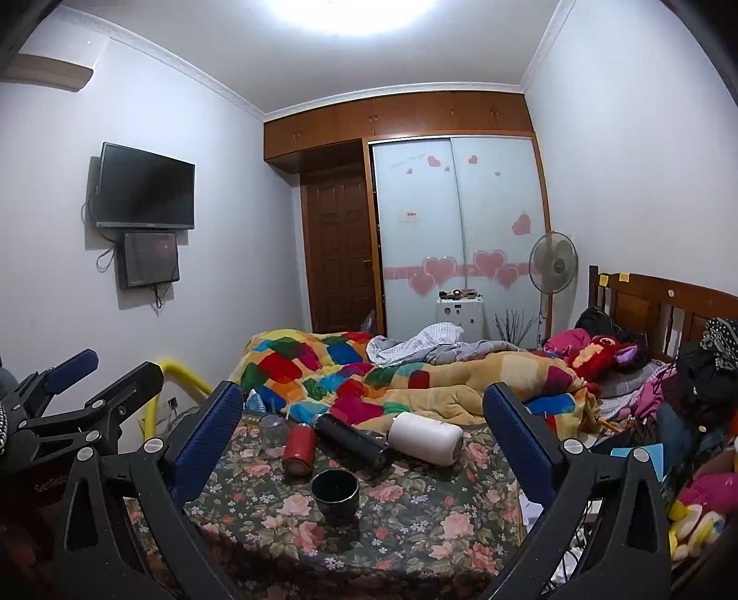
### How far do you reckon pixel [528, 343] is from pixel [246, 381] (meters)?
roughly 2.15 m

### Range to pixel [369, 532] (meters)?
roughly 0.34 m

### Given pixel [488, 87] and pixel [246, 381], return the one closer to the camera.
pixel [246, 381]

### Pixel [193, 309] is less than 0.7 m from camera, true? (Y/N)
N

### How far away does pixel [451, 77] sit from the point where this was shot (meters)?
roughly 1.81 m

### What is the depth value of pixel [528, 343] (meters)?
roughly 2.09 m

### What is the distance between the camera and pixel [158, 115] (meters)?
roughly 1.12 m

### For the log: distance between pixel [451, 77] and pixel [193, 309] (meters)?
roughly 2.77 m

